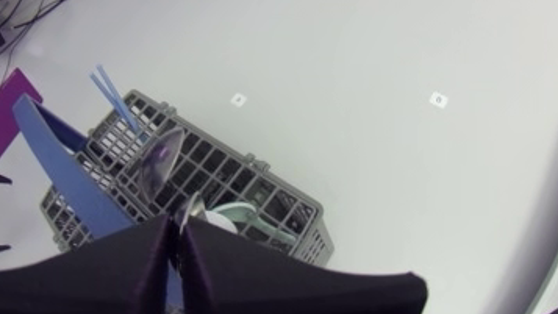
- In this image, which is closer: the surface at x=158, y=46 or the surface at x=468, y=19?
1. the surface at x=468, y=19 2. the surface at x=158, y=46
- 1. the surface at x=468, y=19
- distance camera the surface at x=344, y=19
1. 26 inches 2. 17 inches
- 2. 17 inches
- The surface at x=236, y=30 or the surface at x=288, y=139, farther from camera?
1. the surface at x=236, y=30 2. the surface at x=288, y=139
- 1. the surface at x=236, y=30
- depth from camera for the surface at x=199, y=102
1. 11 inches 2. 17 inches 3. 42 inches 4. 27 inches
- 2. 17 inches
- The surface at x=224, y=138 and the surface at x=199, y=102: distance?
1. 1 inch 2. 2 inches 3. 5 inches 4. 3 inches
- 4. 3 inches
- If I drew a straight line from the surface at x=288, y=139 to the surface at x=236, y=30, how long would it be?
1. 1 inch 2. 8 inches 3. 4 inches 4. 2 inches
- 2. 8 inches
